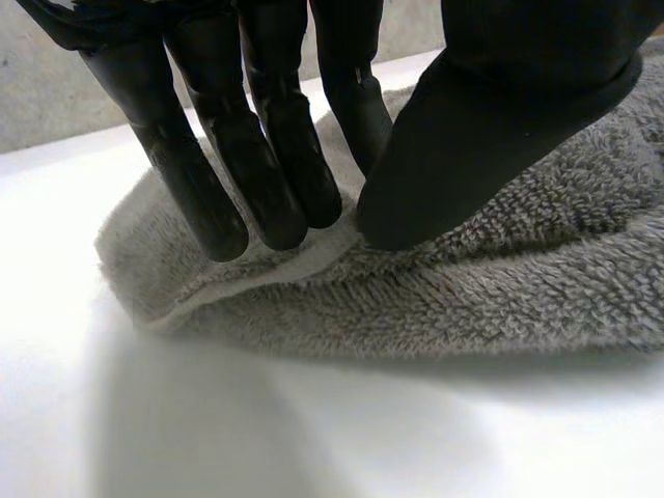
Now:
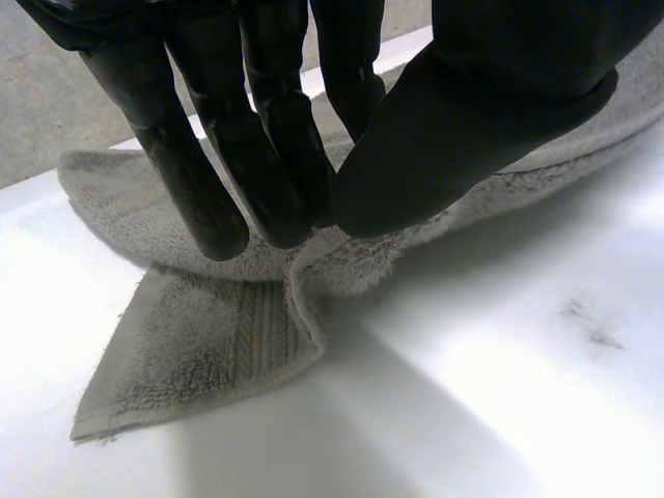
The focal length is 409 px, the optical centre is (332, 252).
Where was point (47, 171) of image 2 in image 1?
[51, 142]
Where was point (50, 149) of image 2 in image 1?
[58, 119]
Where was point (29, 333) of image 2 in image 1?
[23, 307]
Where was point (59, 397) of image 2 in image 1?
[55, 385]
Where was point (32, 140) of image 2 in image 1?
[40, 107]
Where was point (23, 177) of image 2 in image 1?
[24, 146]
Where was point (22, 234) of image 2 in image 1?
[21, 200]
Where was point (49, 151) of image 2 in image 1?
[56, 122]
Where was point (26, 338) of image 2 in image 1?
[18, 313]
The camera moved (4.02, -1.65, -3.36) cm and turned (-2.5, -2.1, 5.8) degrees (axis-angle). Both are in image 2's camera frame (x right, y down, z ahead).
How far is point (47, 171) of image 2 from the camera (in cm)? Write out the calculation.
Match in image 1: (51, 142)
Lens distortion: small
Without the rotation = (51, 142) rotated by (2.5, 2.1, -5.8) degrees = (59, 154)
Disparity in y = 154 - 171 = -17 px
Pixels from centre = 154 - 252 = -98 px
Depth = (focal length × move down - pixels from centre × move ahead) / disparity = (409 × (-1.65) - (-98) × (-3.36)) / (-17) = (-674.85 - 329.28) / (-17) = -1004.13 / (-17) = 59.1 cm
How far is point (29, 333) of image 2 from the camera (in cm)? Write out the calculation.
Match in image 1: (23, 307)
Lens distortion: small
Without the rotation = (23, 307) rotated by (2.5, 2.1, -5.8) degrees = (54, 317)
Disparity in x = 54 - 29 = 25 px
Pixels from centre = 54 - 332 = -278 px
Depth = (focal length × move right - pixels from centre × move ahead) / disparity = (409 × 4.02 - (-278) × (-3.36)) / 25 = (1644.18 - 934.08) / 25 = 710.1 / 25 = 28.4 cm
